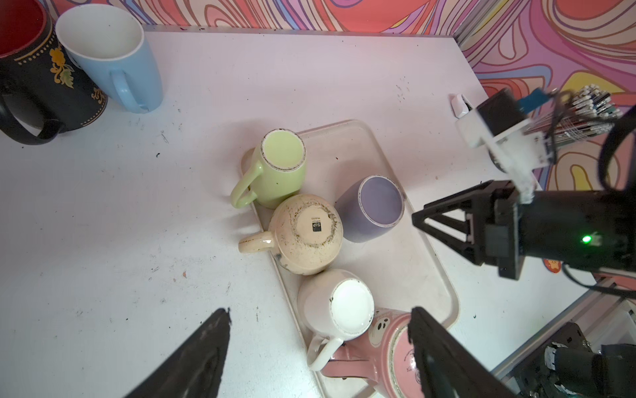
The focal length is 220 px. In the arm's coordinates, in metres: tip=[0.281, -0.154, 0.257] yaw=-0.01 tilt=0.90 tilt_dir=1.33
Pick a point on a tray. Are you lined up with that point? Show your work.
Tray: pixel (396, 264)
Going straight down, the gripper lands at: (268, 305)
Gap right in the image ≈ 0.211 m
Gap up in the image ≈ 0.056 m
Image right, in the arm's axes = (cos(yaw), sin(yaw)) = (cos(-0.01), sin(-0.01)) = (1.000, -0.010)
Image up, in the arm's axes = (-sin(yaw), cos(yaw)) = (0.010, 1.000)
Move = gap right * image right + gap up * image up = 0.211 * (1.000, -0.010) + 0.056 * (0.010, 1.000) = (0.212, 0.054) m
Goal = tip + move = (0.281, -0.154) + (0.212, 0.054) = (0.493, -0.100) m
Length of the move = sqrt(0.212^2 + 0.054^2) = 0.219 m
Lined up (within 0.02 m)? 0.219 >= 0.02, so no
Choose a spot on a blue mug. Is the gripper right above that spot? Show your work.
Blue mug: pixel (100, 33)
Going straight down, the gripper lands at: (268, 305)
Gap right in the image ≈ -0.246 m
Gap up in the image ≈ 0.307 m
Image right, in the arm's axes = (cos(yaw), sin(yaw)) = (cos(-0.01), sin(-0.01)) = (1.000, -0.010)
Image up, in the arm's axes = (-sin(yaw), cos(yaw)) = (0.010, 1.000)
Move = gap right * image right + gap up * image up = -0.246 * (1.000, -0.010) + 0.307 * (0.010, 1.000) = (-0.243, 0.309) m
Goal = tip + move = (0.281, -0.154) + (-0.243, 0.309) = (0.038, 0.155) m
Length of the move = sqrt((-0.243)^2 + 0.309^2) = 0.393 m
Lined up (within 0.02 m)? 0.393 >= 0.02, so no
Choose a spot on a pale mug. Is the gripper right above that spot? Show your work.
Pale mug: pixel (275, 176)
Going straight down, the gripper lands at: (268, 305)
Gap right in the image ≈ -0.011 m, after correcting for the viewing angle (in raw pixels, the point is right of the landing spot)
Gap up in the image ≈ 0.137 m
Image right, in the arm's axes = (cos(yaw), sin(yaw)) = (cos(-0.01), sin(-0.01)) = (1.000, -0.010)
Image up, in the arm's axes = (-sin(yaw), cos(yaw)) = (0.010, 1.000)
Move = gap right * image right + gap up * image up = -0.011 * (1.000, -0.010) + 0.137 * (0.010, 1.000) = (-0.010, 0.137) m
Goal = tip + move = (0.281, -0.154) + (-0.010, 0.137) = (0.271, -0.017) m
Length of the move = sqrt((-0.010)^2 + 0.137^2) = 0.137 m
Lined up (within 0.02 m)? 0.137 >= 0.02, so no
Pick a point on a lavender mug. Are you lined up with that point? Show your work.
Lavender mug: pixel (369, 206)
Going straight down, the gripper lands at: (268, 305)
Gap right in the image ≈ 0.120 m
Gap up in the image ≈ 0.116 m
Image right, in the arm's axes = (cos(yaw), sin(yaw)) = (cos(-0.01), sin(-0.01)) = (1.000, -0.010)
Image up, in the arm's axes = (-sin(yaw), cos(yaw)) = (0.010, 1.000)
Move = gap right * image right + gap up * image up = 0.120 * (1.000, -0.010) + 0.116 * (0.010, 1.000) = (0.121, 0.115) m
Goal = tip + move = (0.281, -0.154) + (0.121, 0.115) = (0.402, -0.039) m
Length of the move = sqrt(0.121^2 + 0.115^2) = 0.167 m
Lined up (within 0.02 m)? 0.167 >= 0.02, so no
